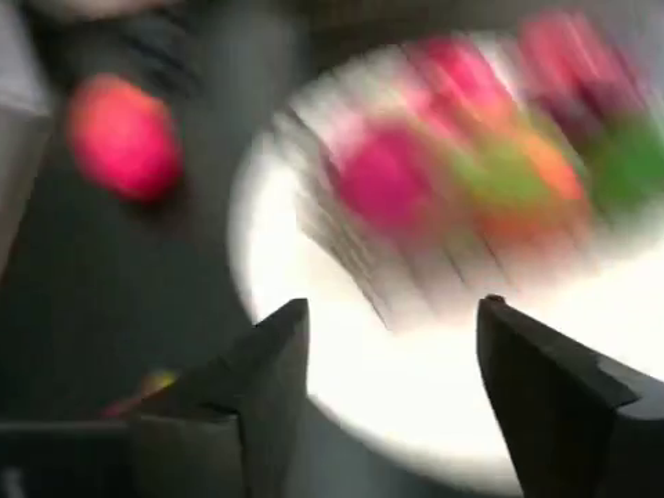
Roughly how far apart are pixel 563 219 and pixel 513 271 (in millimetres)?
45

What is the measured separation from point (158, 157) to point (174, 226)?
6.9 centimetres

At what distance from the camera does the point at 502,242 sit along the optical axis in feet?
0.926

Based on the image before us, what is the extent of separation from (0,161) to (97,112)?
0.152 metres

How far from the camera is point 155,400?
0.064m

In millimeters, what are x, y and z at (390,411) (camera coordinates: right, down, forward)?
(33, 92, 253)

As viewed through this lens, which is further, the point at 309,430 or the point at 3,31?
the point at 3,31

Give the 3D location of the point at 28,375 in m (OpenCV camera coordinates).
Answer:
(-0.209, 0.087, 0.322)

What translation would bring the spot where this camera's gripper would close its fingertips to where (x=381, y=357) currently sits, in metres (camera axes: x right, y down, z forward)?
(0.013, 0.048, 0.165)

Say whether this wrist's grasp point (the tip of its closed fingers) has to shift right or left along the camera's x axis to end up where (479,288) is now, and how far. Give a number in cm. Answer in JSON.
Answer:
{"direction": "right", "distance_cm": 7.8}

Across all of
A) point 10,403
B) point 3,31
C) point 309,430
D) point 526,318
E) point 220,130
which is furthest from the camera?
point 3,31

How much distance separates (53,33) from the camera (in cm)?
56.9

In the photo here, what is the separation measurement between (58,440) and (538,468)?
0.073m

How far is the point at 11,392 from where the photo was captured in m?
0.317

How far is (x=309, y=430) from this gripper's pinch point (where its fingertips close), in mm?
180

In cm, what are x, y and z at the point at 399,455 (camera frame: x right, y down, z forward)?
(3.6, 11.1, 24.0)

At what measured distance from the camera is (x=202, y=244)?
1.180ft

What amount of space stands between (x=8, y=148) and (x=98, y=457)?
545 mm

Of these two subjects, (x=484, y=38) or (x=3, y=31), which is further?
(x=3, y=31)

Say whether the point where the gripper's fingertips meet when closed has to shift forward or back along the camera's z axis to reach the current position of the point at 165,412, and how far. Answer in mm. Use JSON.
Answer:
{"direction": "back", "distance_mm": 49}

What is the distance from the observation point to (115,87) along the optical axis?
41.2 centimetres

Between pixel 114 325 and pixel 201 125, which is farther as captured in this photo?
pixel 201 125

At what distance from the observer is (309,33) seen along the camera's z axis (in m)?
0.496

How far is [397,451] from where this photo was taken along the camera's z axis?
241mm

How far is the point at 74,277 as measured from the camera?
0.364 meters

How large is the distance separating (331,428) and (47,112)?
1.499ft

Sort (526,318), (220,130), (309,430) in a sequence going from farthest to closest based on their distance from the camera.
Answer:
1. (220,130)
2. (309,430)
3. (526,318)
